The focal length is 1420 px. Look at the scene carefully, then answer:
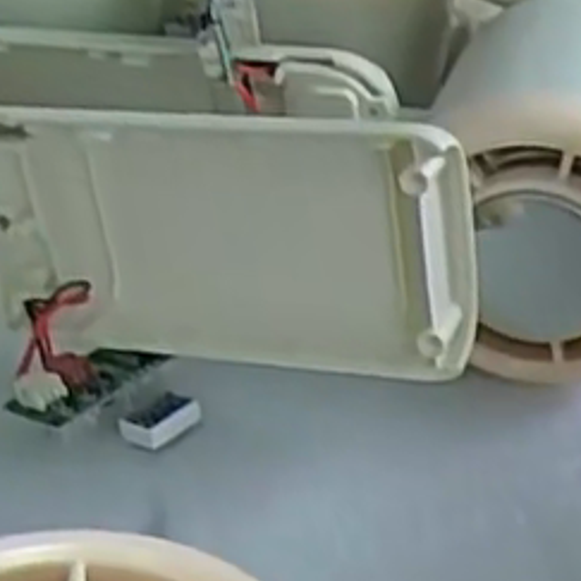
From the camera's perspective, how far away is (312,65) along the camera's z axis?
0.875 feet

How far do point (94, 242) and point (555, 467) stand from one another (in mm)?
90

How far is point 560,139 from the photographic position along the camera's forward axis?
230 millimetres

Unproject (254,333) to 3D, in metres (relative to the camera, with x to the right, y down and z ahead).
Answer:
(-0.006, 0.007, 0.242)

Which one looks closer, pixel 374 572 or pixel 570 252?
pixel 374 572

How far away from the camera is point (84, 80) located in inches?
11.12

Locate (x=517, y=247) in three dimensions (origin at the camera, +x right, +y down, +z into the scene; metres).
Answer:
(0.042, -0.008, 0.260)

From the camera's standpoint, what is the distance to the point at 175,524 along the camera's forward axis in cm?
23.2

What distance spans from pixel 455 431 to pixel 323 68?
72mm

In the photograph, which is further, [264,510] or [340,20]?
[340,20]

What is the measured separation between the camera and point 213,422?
253mm

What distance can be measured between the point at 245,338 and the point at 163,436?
22 mm

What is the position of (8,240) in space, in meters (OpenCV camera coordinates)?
(-0.049, -0.009, 0.253)

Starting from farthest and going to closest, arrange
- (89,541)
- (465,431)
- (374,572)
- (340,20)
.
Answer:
1. (340,20)
2. (465,431)
3. (374,572)
4. (89,541)

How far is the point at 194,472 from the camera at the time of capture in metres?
0.242

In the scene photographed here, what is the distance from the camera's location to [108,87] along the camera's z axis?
0.925ft

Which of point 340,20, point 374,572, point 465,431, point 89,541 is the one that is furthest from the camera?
point 340,20

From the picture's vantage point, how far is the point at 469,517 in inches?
9.16

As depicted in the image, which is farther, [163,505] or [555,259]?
[555,259]

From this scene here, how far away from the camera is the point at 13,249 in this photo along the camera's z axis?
254 millimetres

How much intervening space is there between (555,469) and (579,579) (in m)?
0.025

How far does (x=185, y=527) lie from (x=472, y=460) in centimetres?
5.1

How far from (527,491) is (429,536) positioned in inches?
0.80
